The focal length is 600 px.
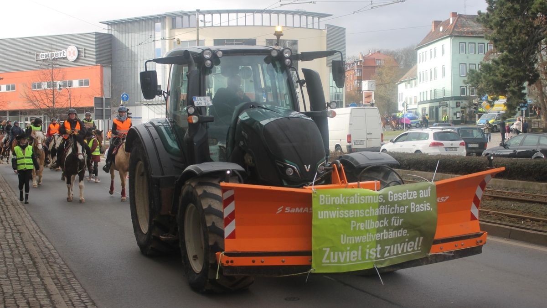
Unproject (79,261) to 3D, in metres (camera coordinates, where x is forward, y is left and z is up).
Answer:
(8.32, 2.69, -1.49)

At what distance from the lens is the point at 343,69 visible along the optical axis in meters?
7.71

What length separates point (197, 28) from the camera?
41.2 meters

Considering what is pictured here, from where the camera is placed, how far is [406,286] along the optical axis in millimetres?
6707

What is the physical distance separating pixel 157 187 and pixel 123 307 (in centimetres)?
176

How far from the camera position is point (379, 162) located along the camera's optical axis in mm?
6742

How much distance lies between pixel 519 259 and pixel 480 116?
2674 inches

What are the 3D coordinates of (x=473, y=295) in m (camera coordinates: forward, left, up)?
(6.41, -2.14, -1.51)

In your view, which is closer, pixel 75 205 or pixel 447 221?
pixel 447 221

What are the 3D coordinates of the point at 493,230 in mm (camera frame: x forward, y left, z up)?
(10508, -3856, -1335)

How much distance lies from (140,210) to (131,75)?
6462cm

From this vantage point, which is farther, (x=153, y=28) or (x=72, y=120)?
(x=153, y=28)

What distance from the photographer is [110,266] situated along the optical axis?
804cm

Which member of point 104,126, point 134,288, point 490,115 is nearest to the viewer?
point 134,288

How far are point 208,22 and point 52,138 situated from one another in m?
41.5

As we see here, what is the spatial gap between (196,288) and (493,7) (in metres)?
26.8

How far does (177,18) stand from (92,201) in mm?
53912

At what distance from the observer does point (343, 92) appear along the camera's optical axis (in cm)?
7469

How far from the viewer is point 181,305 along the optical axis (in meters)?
6.16

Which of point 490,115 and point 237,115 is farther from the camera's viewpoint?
point 490,115

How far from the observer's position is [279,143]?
20.8 ft

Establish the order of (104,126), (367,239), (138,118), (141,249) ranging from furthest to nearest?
(138,118), (104,126), (141,249), (367,239)

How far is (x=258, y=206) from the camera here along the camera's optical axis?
223 inches
